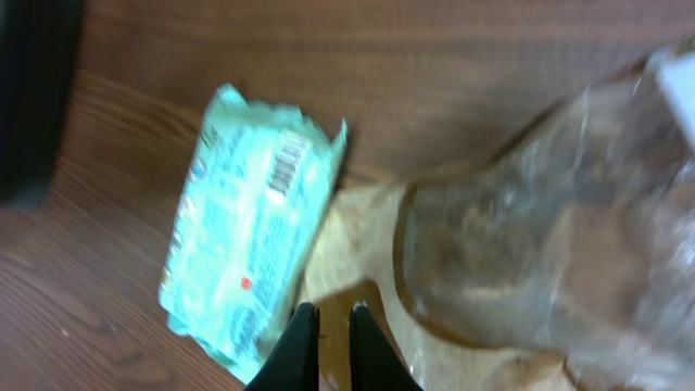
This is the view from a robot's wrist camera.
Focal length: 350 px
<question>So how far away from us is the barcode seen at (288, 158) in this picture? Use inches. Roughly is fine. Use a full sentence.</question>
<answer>The depth of the barcode seen at (288, 158) is 6in.</answer>
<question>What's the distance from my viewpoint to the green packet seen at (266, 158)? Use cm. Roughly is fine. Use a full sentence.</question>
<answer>The range from the camera to the green packet seen at (266, 158) is 15cm.</answer>
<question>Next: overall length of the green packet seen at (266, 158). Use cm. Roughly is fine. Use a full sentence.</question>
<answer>At full length, the green packet seen at (266, 158) measures close to 13cm.</answer>
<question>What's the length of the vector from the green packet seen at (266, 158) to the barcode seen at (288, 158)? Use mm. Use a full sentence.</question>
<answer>The distance from the green packet seen at (266, 158) to the barcode seen at (288, 158) is 11mm.</answer>
